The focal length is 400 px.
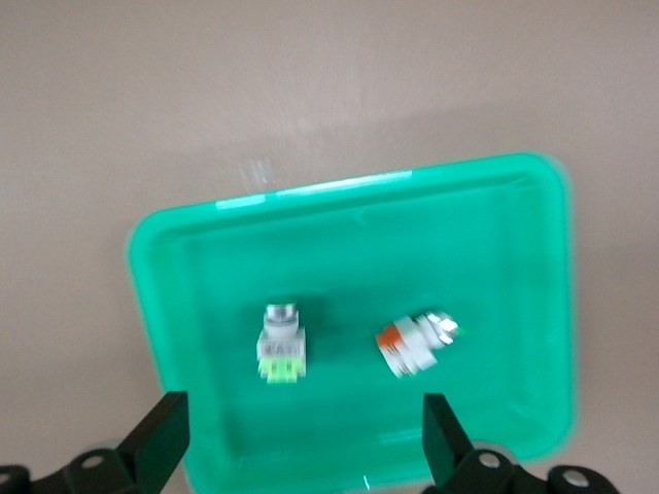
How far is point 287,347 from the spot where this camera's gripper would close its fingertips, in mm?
148

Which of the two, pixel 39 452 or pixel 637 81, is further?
pixel 39 452

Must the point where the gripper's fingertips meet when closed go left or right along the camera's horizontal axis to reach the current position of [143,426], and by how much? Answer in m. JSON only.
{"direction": "left", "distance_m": 0.048}

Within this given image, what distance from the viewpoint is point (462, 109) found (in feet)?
1.03

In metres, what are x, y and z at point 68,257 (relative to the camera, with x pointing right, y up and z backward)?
(-0.213, -0.005, -0.319)

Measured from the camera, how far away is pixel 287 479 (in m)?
0.34

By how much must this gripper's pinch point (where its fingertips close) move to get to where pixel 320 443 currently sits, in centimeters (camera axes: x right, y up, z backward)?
(-0.1, -11.2, -19.7)

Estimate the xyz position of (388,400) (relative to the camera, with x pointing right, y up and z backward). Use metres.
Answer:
(0.050, -0.134, -0.357)

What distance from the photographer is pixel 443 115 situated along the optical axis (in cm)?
31.3

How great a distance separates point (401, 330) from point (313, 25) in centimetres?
24.4

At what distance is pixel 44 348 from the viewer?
332mm

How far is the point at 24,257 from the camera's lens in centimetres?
31.7

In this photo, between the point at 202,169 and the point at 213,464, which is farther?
the point at 213,464

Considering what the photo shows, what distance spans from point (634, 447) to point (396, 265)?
0.981ft

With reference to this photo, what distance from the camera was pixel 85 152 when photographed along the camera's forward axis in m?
0.30

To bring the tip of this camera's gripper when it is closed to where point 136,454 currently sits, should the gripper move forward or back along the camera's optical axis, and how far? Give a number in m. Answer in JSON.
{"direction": "back", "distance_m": 0.051}

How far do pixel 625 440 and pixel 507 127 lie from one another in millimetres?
320

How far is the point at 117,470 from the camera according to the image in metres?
0.10

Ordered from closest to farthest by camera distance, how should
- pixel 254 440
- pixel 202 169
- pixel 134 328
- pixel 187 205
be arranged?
pixel 187 205 < pixel 202 169 < pixel 134 328 < pixel 254 440

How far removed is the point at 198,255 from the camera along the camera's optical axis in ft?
1.06

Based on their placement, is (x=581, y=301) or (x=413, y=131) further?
(x=581, y=301)

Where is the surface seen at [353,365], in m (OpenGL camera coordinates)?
(0.018, -0.100, -0.349)

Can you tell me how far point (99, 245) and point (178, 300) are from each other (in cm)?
7.8

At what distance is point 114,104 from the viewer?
0.980 ft

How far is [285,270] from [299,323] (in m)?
0.05

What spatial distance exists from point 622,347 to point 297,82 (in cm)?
36.8

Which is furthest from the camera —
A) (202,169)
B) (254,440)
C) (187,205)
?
(254,440)
